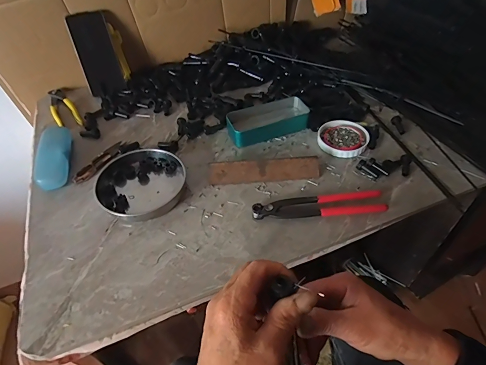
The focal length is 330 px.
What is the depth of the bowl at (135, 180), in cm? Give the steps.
Edges: (94, 185), (184, 185)
Actual size across the view ≈ 14.5 cm
Size in pixels = 184 - 94 = 90 px
Distance = focal length × actual size / size in pixels = 330 × 14.5 / 90 = 53.2 cm
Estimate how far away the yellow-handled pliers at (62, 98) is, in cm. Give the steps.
Edges: (58, 89), (81, 126)
Actual size across the view ≈ 9.3 cm
Size in pixels = √((81 - 58)² + (126 - 89)²) = 44 px
Distance = focal length × actual size / size in pixels = 330 × 9.3 / 44 = 69.8 cm
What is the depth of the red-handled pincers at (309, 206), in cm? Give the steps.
Edges: (253, 216), (387, 204)
Actual size across the view ≈ 20.2 cm
Size in pixels = √((387 - 253)² + (216 - 204)²) = 135 px
Distance = focal length × actual size / size in pixels = 330 × 20.2 / 135 = 49.4 cm
